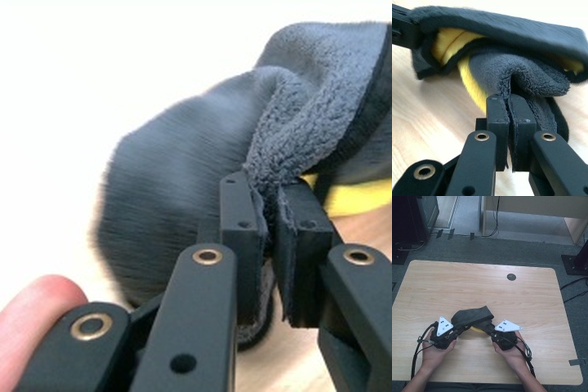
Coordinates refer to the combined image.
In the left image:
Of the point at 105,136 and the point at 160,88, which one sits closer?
the point at 105,136

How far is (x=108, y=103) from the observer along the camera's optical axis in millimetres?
253

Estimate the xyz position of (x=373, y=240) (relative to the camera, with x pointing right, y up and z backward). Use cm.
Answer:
(9.0, -2.3, -17.3)

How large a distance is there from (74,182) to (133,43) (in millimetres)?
161

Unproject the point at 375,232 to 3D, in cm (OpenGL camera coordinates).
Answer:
(9.3, -1.9, -17.6)

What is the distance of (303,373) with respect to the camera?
136 millimetres

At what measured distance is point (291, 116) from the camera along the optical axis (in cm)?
10.7

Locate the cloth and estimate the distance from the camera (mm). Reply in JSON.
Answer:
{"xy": [182, 172], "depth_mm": 127}

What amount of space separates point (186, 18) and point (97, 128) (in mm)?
171

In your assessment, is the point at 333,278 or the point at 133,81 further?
the point at 133,81

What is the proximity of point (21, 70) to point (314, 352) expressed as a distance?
281 millimetres

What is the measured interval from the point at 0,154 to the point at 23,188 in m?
0.036

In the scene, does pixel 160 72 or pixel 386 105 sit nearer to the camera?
pixel 386 105

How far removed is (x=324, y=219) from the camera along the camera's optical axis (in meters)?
0.081

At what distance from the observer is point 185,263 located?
7.1 cm

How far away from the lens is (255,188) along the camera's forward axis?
10.6cm

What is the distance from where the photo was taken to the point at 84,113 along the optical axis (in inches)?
9.70

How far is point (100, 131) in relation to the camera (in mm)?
234
